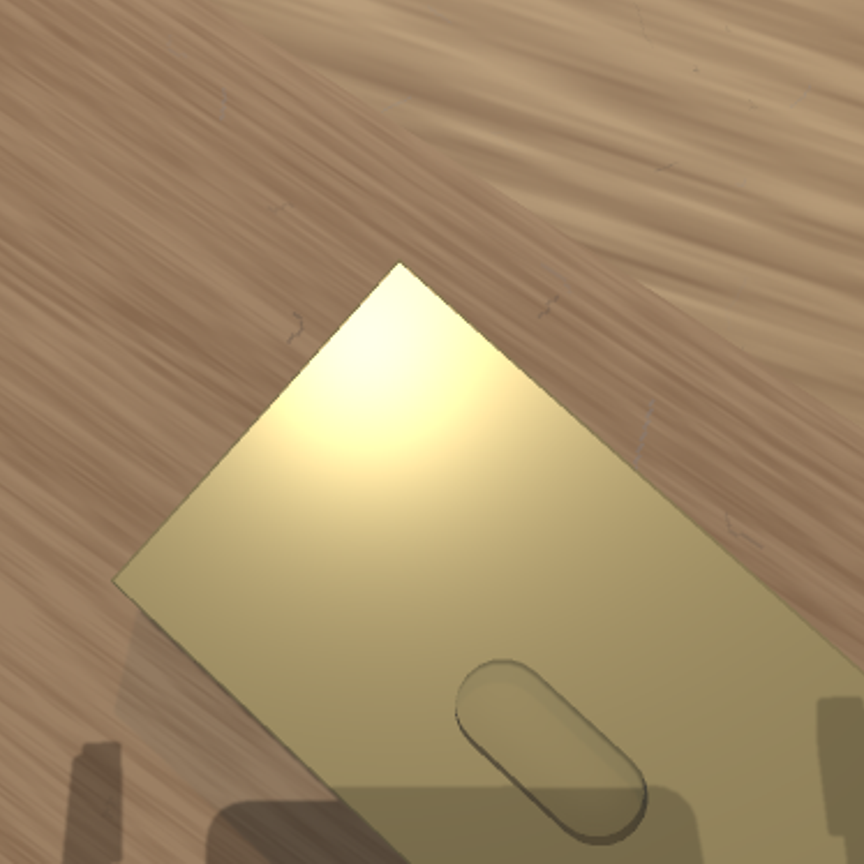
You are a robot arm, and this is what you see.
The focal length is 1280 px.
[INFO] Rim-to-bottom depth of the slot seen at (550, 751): 4 mm
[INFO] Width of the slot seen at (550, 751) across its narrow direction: 14 mm
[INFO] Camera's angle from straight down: 2 degrees
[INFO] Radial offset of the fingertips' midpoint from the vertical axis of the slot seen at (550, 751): 24 mm
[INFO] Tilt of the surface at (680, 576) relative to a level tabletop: 0 degrees
